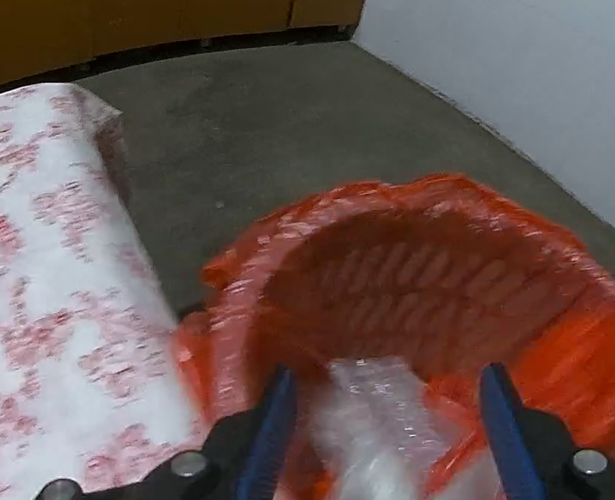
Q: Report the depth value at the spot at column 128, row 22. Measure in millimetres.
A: 1407 mm.
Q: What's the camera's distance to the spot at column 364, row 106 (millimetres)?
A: 1536 mm.
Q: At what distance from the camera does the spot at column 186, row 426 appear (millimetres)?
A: 177 mm.
